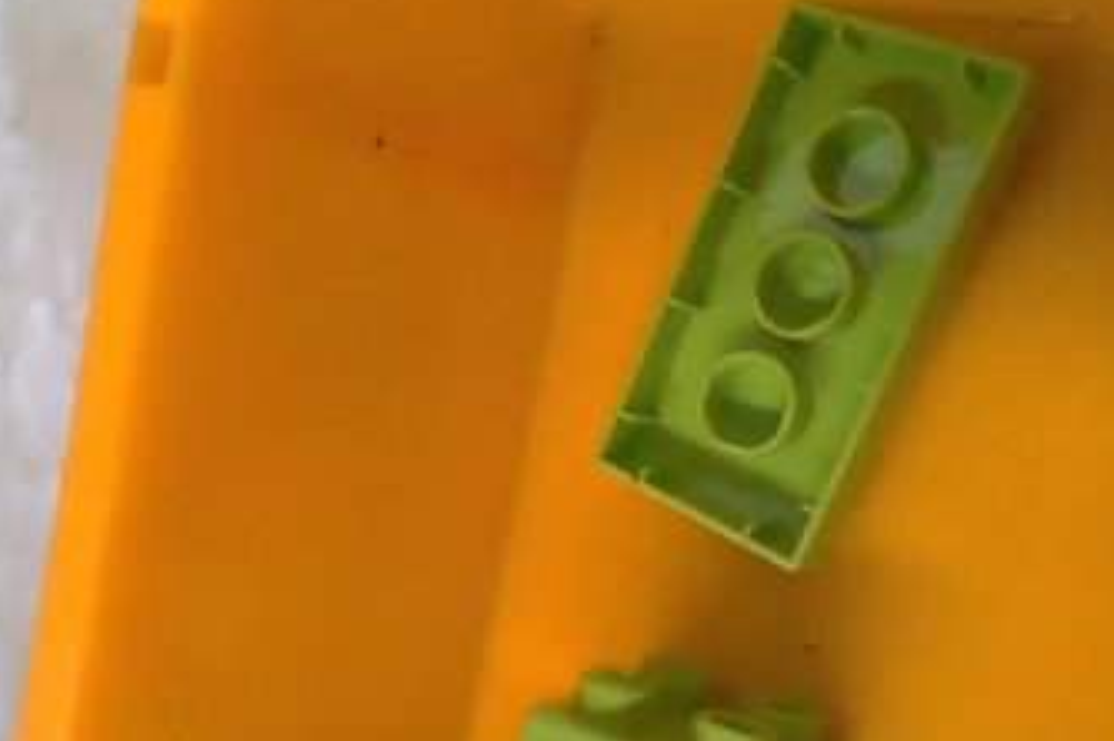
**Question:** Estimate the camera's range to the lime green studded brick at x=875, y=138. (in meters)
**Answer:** 0.150 meters

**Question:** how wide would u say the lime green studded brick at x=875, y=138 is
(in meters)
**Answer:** 0.029 meters

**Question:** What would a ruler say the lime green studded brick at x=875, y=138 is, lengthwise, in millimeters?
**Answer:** 60 millimeters

